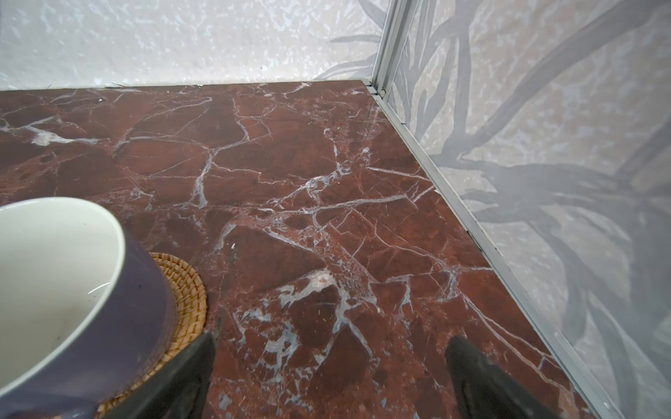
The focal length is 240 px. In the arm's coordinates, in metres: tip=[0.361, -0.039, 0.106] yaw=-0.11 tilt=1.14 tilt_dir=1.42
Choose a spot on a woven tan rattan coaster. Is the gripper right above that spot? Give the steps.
Woven tan rattan coaster: at (182, 277)
Spot straight below the gripper: (312, 376)
Error right in the picture ≈ -0.109 m
Error up in the picture ≈ 0.062 m
Picture right, in the arm's axes = (cos(yaw), sin(yaw)) = (cos(-0.11), sin(-0.11)) = (0.994, -0.110)
Picture up, in the arm's axes = (-sin(yaw), cos(yaw)) = (0.110, 0.994)
Move = error right × picture right + error up × picture up = -0.109 × (0.994, -0.110) + 0.062 × (0.110, 0.994) = (-0.102, 0.074) m
Goal = tip + move = (0.361, -0.039) + (-0.102, 0.074) = (0.259, 0.035) m
Distance to move = √((-0.102)² + 0.074²) = 0.126 m
Lined up (within 0.02 m)? 0.126 ≥ 0.02, so no
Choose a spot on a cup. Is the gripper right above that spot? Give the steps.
Cup: at (103, 339)
Spot straight below the gripper: (312, 376)
Error right in the picture ≈ -0.095 m
Error up in the picture ≈ 0.004 m
Picture right, in the arm's axes = (cos(yaw), sin(yaw)) = (cos(-0.11), sin(-0.11)) = (0.994, -0.110)
Picture up, in the arm's axes = (-sin(yaw), cos(yaw)) = (0.110, 0.994)
Move = error right × picture right + error up × picture up = -0.095 × (0.994, -0.110) + 0.004 × (0.110, 0.994) = (-0.094, 0.014) m
Goal = tip + move = (0.361, -0.039) + (-0.094, 0.014) = (0.267, -0.025) m
Distance to move = √((-0.094)² + 0.014²) = 0.095 m
Lined up (within 0.02 m)? 0.095 ≥ 0.02, so no
